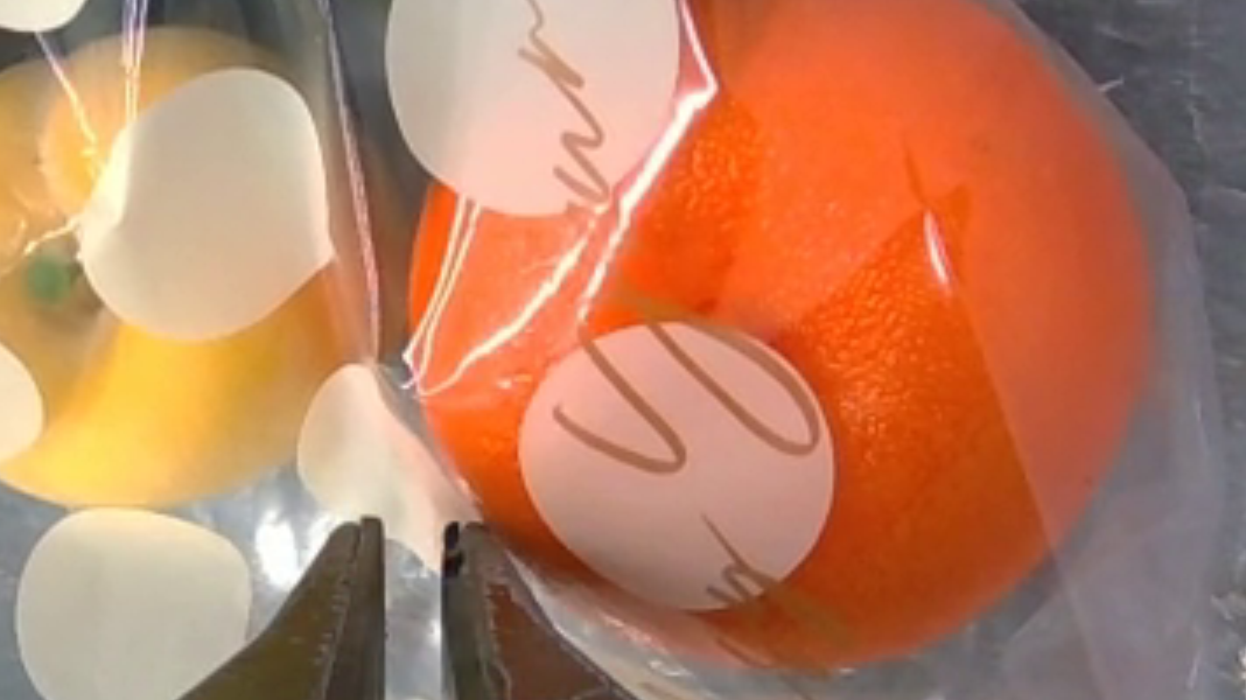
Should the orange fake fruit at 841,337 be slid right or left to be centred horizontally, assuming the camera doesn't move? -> left
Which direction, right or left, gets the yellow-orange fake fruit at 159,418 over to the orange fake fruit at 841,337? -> right
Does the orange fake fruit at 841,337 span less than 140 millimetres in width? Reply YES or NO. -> YES
